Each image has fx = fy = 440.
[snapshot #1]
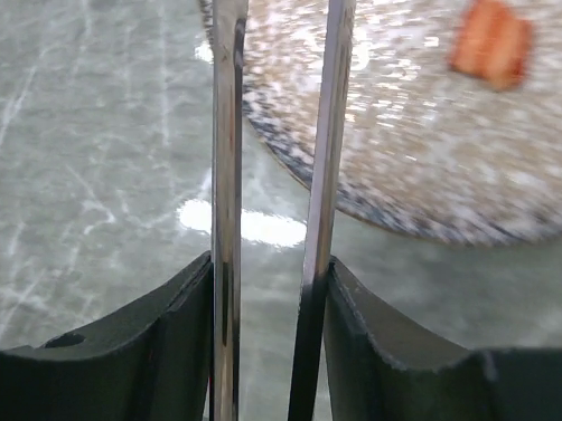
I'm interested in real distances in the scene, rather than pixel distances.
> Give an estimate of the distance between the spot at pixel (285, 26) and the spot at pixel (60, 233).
19.0 cm.
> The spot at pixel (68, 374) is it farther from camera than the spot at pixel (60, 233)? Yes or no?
No.
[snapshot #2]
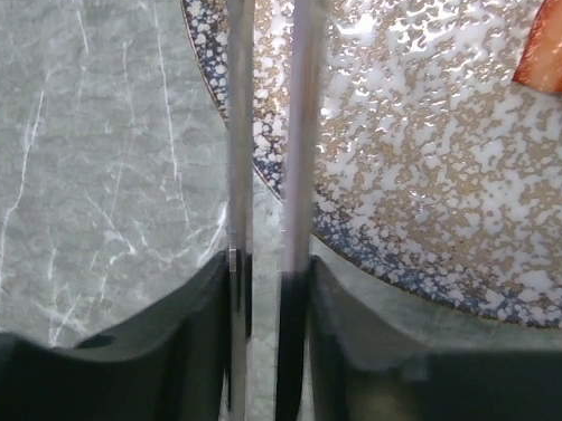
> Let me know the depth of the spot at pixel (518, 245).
15.9 cm.
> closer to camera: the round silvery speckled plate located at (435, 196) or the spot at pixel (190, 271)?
The round silvery speckled plate located at (435, 196).
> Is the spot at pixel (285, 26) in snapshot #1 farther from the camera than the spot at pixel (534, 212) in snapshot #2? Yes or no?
Yes.
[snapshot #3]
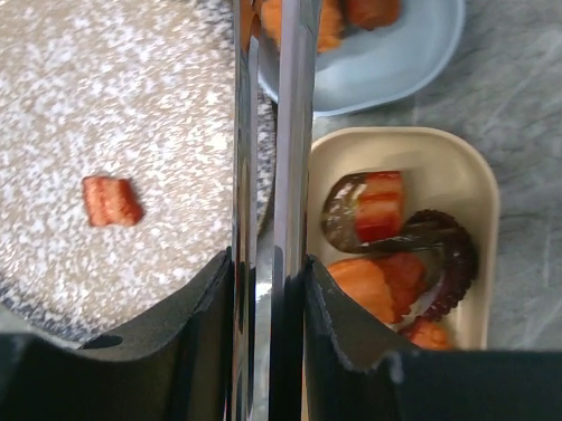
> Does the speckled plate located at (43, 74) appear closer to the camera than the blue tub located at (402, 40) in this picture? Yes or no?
No.
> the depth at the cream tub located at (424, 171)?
24.1 cm.
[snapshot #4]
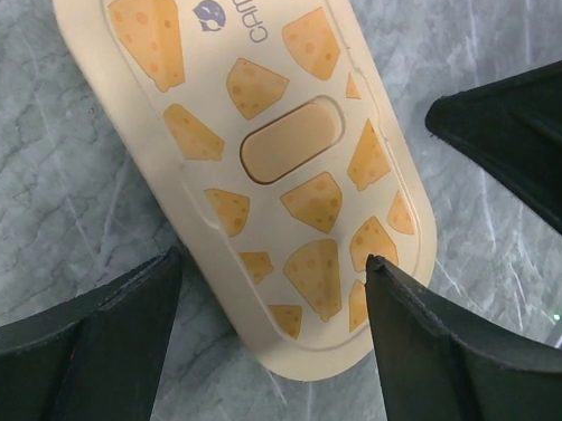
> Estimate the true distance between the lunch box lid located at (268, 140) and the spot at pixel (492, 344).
10.4 cm.
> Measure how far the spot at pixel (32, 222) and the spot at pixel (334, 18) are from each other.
12.8 cm.
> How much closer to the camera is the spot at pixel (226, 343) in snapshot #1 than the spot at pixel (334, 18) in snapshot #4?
3.1 cm.
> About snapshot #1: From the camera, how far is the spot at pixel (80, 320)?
29.0 cm.
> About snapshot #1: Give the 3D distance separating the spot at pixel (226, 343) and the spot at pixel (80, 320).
19.5 cm.
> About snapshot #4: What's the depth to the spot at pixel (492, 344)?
7.5 cm.
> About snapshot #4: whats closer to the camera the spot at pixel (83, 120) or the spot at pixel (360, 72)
The spot at pixel (83, 120).
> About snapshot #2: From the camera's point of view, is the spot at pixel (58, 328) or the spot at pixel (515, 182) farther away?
The spot at pixel (58, 328).
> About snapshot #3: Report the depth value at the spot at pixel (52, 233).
31.8 cm.
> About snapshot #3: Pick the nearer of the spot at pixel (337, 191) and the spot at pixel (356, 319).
The spot at pixel (356, 319).
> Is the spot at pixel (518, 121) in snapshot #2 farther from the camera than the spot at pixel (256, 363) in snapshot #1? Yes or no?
No.
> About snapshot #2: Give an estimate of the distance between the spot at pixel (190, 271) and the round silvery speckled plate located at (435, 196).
13.8 cm.
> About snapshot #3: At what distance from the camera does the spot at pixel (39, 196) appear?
31.5 cm.
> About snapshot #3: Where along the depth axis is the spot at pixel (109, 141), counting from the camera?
29.1 cm.
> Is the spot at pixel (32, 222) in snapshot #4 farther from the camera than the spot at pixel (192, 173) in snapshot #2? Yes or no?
No.
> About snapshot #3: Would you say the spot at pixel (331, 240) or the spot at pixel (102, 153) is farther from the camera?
The spot at pixel (102, 153).
